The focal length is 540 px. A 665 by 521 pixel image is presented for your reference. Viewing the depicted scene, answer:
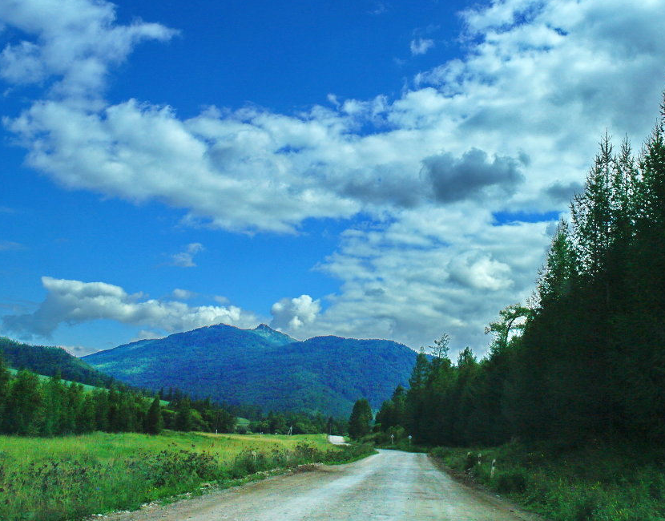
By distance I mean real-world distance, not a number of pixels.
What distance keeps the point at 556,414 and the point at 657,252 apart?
15137 millimetres

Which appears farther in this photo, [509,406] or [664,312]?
[509,406]

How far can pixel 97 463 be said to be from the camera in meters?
18.4

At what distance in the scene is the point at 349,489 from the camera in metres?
19.1

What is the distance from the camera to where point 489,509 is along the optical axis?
50.3 feet

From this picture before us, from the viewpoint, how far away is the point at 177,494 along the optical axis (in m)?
15.8

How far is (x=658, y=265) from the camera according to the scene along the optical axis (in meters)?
16.3

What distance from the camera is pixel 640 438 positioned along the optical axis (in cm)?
2188

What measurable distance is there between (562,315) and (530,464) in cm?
801

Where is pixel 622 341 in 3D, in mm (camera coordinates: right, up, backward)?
(10323, -2889, -19098)

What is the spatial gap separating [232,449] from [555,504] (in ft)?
93.6

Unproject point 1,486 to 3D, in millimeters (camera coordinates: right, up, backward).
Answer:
(-6757, -4609, -11287)

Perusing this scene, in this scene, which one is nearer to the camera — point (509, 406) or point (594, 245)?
point (594, 245)

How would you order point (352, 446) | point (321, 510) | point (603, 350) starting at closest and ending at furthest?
point (321, 510)
point (603, 350)
point (352, 446)

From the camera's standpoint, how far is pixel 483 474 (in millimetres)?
27063

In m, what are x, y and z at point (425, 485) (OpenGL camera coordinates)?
(3.85, -9.22, -22.41)

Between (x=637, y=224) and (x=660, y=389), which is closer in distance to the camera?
(x=660, y=389)

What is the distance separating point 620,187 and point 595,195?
3.77 feet

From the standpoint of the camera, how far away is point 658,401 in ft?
55.2

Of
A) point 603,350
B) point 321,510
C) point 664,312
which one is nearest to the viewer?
point 321,510

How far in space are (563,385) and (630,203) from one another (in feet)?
29.8

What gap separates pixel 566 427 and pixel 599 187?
12336mm

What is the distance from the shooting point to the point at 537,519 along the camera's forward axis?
13827 millimetres
